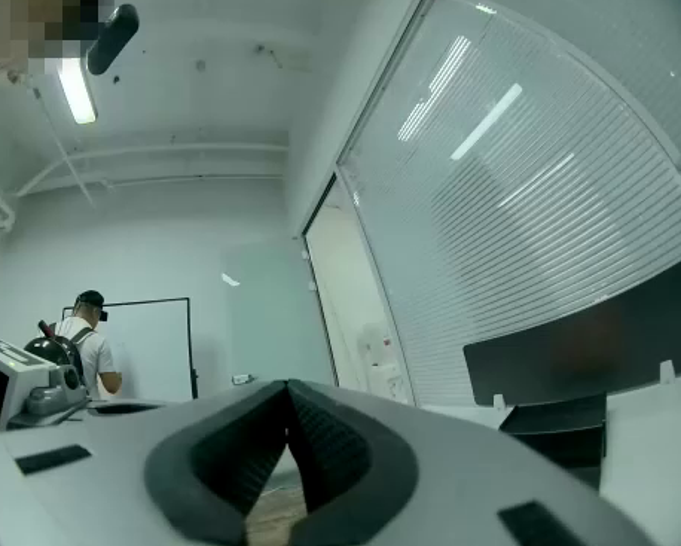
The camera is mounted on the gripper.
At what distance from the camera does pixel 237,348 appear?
That's 175.3 centimetres.

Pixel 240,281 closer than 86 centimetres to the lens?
no

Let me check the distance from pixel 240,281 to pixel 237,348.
They're about 63.3 centimetres apart.

